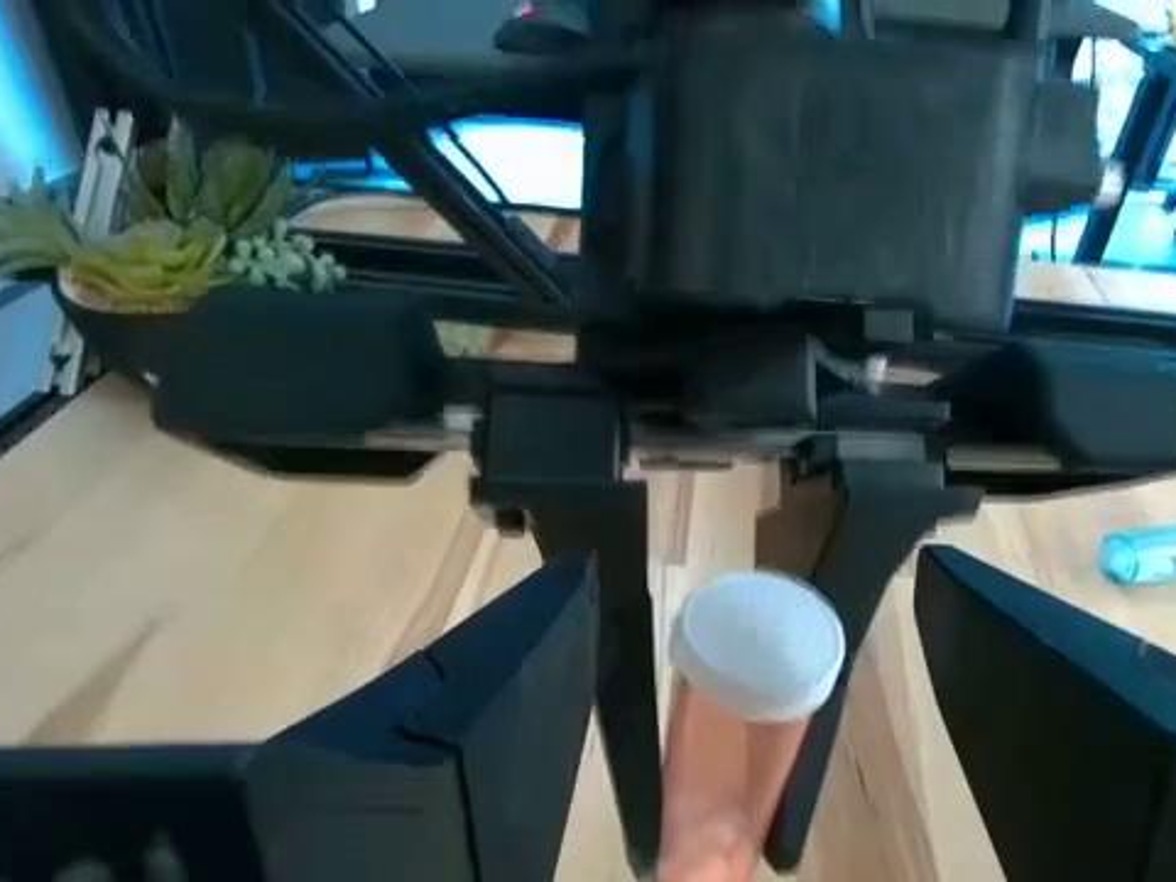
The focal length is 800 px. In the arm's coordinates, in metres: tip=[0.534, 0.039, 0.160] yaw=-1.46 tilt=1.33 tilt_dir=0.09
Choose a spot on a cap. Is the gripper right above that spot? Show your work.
Cap: pixel (753, 643)
Going straight down, the gripper lands at: (751, 689)
Gap right in the picture ≈ 0.000 m
Gap up in the picture ≈ 0.005 m
Picture right, in the arm's axes = (cos(yaw), sin(yaw)) = (cos(-1.46), sin(-1.46)) = (0.111, -0.994)
Picture up, in the arm's axes = (-sin(yaw), cos(yaw)) = (0.994, 0.111)
Move = gap right × picture right + gap up × picture up = 0.000 × (0.111, -0.994) + 0.005 × (0.994, 0.111) = (0.005, 0.001) m
Goal = tip + move = (0.534, 0.039) + (0.005, 0.001) = (0.539, 0.040) m
Length of the move = √(0.005² + 0.001²) = 0.005 m
Lined up (within 0.02 m)? 0.005 < 0.02, so yes
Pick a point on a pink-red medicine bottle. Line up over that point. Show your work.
Pink-red medicine bottle: pixel (723, 799)
Going straight down, the gripper lands at: (751, 689)
Gap right in the picture ≈ -0.001 m
Gap up in the picture ≈ 0.001 m
Picture right, in the arm's axes = (cos(yaw), sin(yaw)) = (cos(-1.46), sin(-1.46)) = (0.111, -0.994)
Picture up, in the arm's axes = (-sin(yaw), cos(yaw)) = (0.994, 0.111)
Move = gap right × picture right + gap up × picture up = -0.001 × (0.111, -0.994) + 0.001 × (0.994, 0.111) = (0.001, 0.001) m
Goal = tip + move = (0.534, 0.039) + (0.001, 0.001) = (0.535, 0.040) m
Length of the move = √(0.001² + 0.001²) = 0.001 m
Lined up before moving (within 0.02 m)? 0.001 < 0.02, so yes
